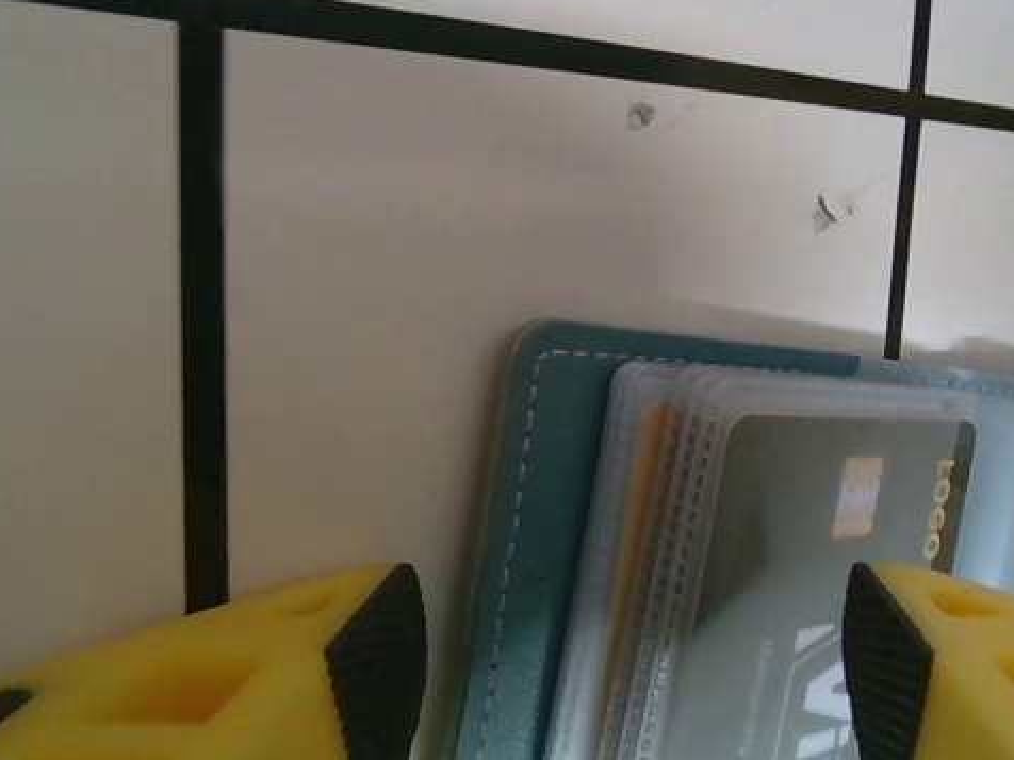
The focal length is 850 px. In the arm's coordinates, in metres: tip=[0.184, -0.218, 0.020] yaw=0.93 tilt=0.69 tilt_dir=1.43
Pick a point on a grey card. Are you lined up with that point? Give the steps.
Grey card: pixel (827, 575)
Spot straight below the gripper: (630, 597)
Error right in the image ≈ 0.028 m
Error up in the image ≈ -0.004 m
Image right, in the arm's axes = (cos(yaw), sin(yaw)) = (cos(0.93), sin(0.93)) = (0.598, 0.802)
Image up, in the arm's axes = (-sin(yaw), cos(yaw)) = (-0.802, 0.598)
Move = error right × image right + error up × image up = 0.028 × (0.598, 0.802) + (-0.004) × (-0.802, 0.598) = (0.020, 0.020) m
Goal = tip + move = (0.184, -0.218) + (0.020, 0.020) = (0.204, -0.198) m
Length of the move = √(0.020² + 0.020²) = 0.028 m
Lined up (within 0.02 m)? 0.028 ≥ 0.02, so no
